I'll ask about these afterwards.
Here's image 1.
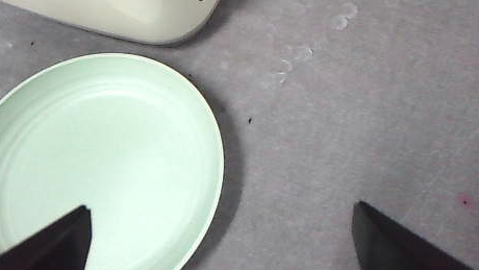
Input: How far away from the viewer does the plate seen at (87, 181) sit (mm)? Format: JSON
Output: {"estimate_mm": 359}
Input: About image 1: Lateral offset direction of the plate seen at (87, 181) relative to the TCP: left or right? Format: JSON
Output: {"estimate": "left"}
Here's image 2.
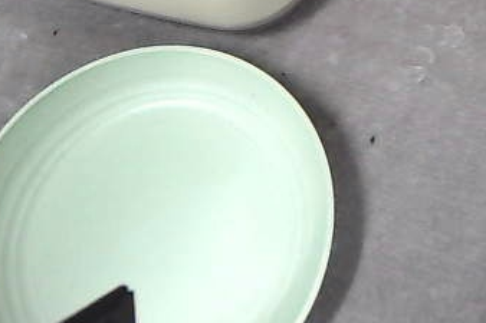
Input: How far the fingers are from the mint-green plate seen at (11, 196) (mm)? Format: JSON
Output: {"estimate_mm": 285}
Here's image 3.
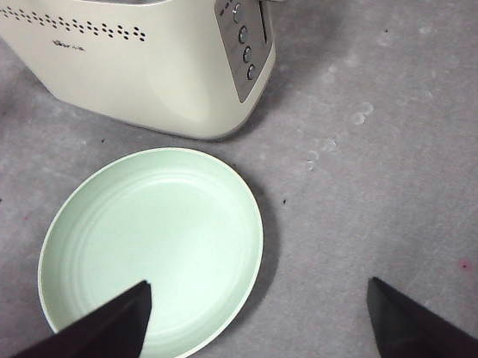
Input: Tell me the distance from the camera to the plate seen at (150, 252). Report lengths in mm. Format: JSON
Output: {"estimate_mm": 359}
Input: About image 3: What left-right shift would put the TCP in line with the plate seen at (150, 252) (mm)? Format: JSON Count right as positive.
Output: {"right_mm": -101}
